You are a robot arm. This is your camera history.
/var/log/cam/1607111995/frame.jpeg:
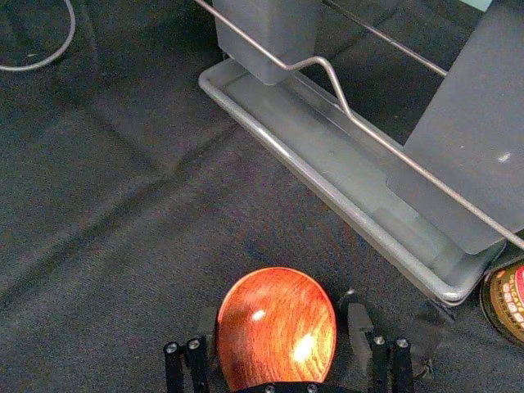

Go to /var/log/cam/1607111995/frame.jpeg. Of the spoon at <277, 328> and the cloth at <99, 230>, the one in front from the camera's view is the spoon.
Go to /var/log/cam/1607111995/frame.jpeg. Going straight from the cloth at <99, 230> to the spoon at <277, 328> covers 13.3 cm.
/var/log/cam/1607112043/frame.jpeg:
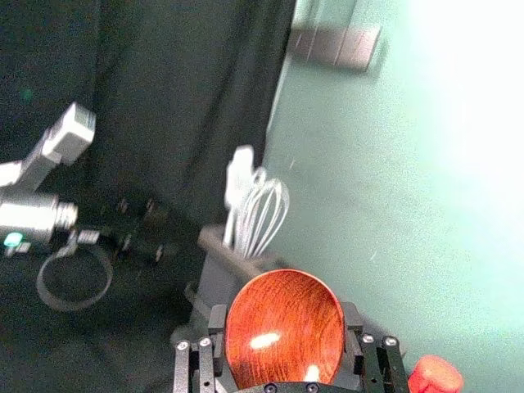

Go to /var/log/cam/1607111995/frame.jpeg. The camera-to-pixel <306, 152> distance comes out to 23.0 cm.
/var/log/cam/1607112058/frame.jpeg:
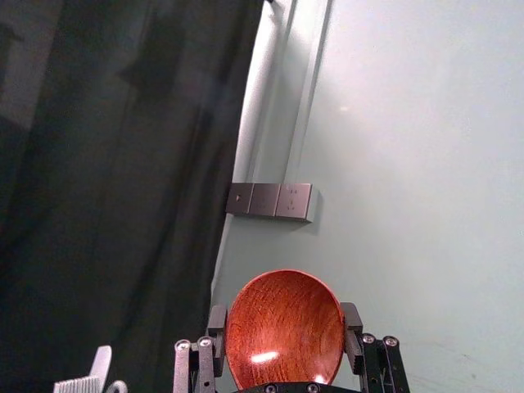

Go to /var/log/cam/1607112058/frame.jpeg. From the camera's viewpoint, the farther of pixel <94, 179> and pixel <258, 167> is pixel <258, 167>.
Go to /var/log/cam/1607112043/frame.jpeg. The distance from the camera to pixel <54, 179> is 76.3 cm.
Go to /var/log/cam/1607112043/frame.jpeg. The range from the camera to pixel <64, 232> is 38.9 cm.
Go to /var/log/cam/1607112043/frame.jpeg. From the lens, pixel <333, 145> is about 87.1 cm away.
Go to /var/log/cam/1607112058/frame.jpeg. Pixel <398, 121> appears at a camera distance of 70.9 cm.
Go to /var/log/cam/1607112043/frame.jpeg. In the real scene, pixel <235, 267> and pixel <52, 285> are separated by 29.7 cm, point to point.
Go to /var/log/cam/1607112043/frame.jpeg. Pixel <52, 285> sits 44.9 cm from the camera.
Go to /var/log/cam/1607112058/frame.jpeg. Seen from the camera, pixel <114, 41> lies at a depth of 74.5 cm.
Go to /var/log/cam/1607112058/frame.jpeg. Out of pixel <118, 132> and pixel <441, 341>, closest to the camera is pixel <441, 341>.
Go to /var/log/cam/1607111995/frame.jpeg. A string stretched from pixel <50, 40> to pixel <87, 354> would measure 27.7 cm.
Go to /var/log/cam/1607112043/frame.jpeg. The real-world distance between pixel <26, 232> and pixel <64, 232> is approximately 3.9 cm.
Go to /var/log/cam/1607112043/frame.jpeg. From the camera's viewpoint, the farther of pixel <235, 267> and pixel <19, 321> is pixel <19, 321>.
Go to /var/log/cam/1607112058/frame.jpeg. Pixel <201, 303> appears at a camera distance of 86.2 cm.
